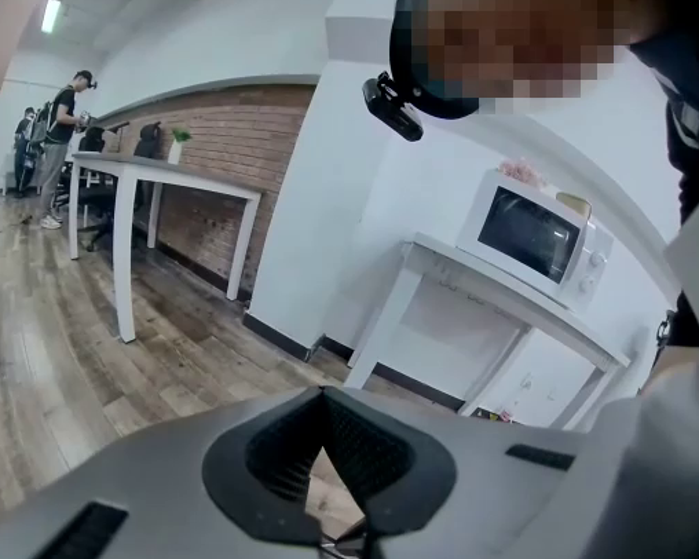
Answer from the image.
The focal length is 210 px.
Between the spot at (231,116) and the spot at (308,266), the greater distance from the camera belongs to the spot at (231,116).
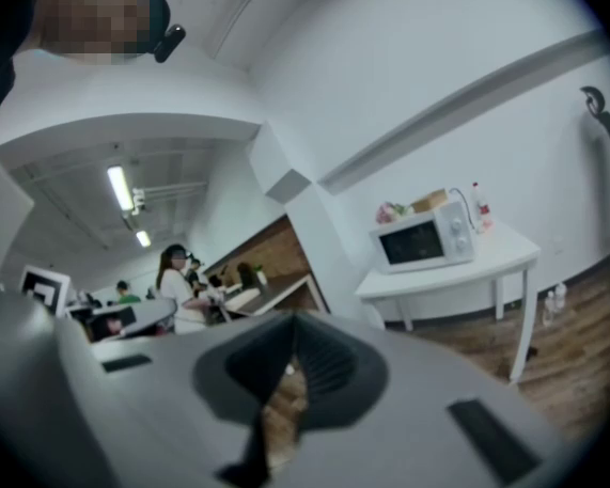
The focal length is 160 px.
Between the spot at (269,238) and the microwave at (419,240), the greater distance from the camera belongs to the spot at (269,238).
